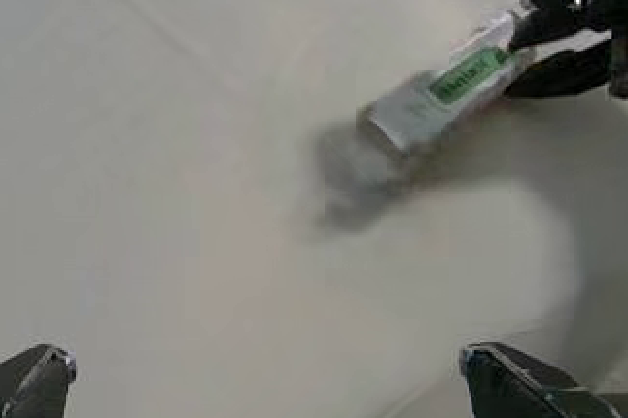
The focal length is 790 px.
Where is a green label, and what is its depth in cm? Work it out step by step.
Location: (453, 84)
Opposite edges: (436, 96), (504, 51)
Apparent size = sqrt((504 - 436)^2 + (96 - 51)^2) = 82 px
Real size ≈ 4.2 cm
Depth = focal length * real size / apparent size = 790 * 4.2 / 82 = 40.5 cm
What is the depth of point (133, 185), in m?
0.415
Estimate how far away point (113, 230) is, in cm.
40.0
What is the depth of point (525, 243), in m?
0.379
